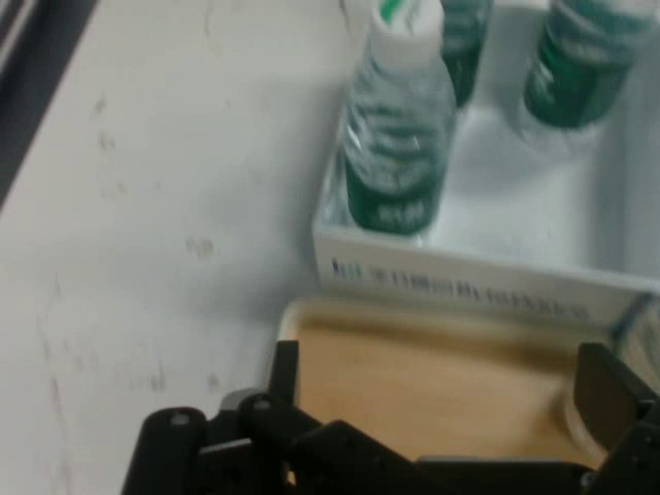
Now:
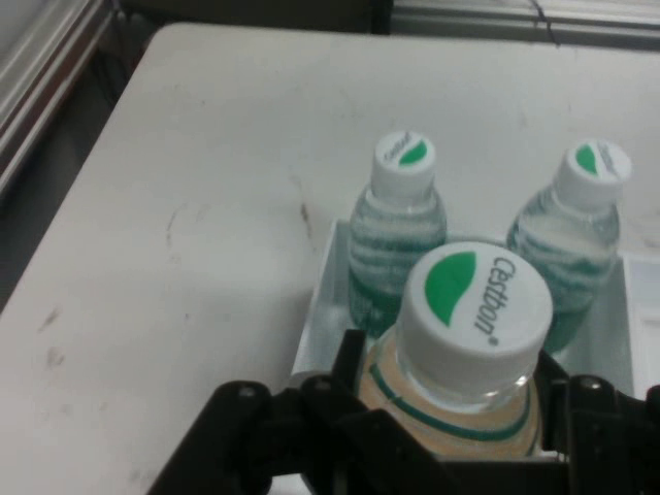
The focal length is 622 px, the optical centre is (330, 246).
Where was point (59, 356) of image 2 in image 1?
[111, 141]
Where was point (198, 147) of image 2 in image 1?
out of view
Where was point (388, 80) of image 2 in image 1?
out of view
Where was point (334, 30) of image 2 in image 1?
out of view
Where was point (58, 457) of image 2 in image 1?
[119, 225]
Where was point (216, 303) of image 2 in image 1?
[257, 95]
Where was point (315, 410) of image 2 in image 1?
on the gripper
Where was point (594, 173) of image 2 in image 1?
out of view
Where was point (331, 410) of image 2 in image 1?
on the gripper
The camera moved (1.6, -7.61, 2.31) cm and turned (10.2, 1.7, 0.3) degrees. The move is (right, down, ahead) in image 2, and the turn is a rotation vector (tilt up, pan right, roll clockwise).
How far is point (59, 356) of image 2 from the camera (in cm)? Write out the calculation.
In image 1: (111, 141)
Lens distortion: small
With the camera's turn undone = (111, 141) rotated by (-10.2, -1.7, -0.3) degrees = (93, 253)
Parallax in y = 253 - 356 = -103 px
Pixels from centre = 253 - 246 = 7 px
Depth = (focal length * move down - pixels from centre * move ahead) / parallax = (622 * (-7.61) - 7 * 2.31) / (-103) = (-4733.42 - 16.17) / (-103) = -4749.59 / (-103) = 46.1 cm
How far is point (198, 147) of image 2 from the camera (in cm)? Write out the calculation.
In image 1: out of view, so can't triangulate
Depth by eye ≈ 60.8 cm
